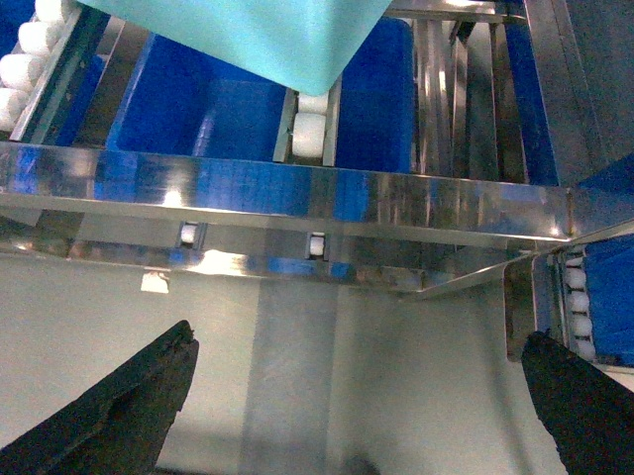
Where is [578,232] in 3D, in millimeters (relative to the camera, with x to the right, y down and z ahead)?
(166, -8, 258)

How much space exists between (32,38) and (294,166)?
0.799 ft

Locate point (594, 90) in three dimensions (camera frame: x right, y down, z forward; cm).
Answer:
(19.6, -11.2, 28.7)

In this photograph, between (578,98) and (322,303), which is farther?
(322,303)

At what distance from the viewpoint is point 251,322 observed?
0.911 m

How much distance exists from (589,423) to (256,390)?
34.25 inches

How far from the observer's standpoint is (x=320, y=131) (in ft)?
0.909

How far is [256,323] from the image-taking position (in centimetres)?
91.3

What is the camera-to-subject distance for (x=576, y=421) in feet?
0.269

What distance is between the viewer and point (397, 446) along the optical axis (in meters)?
0.848

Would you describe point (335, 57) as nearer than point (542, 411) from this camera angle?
No

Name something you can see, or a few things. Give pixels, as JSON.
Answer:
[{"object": "shelf bar", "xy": [297, 194]}]

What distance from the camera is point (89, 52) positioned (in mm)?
362

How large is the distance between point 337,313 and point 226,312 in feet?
0.834

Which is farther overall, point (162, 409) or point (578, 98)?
point (578, 98)

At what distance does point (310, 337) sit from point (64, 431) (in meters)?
0.861

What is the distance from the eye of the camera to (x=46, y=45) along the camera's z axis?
31.1cm

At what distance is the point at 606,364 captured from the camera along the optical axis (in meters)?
0.558
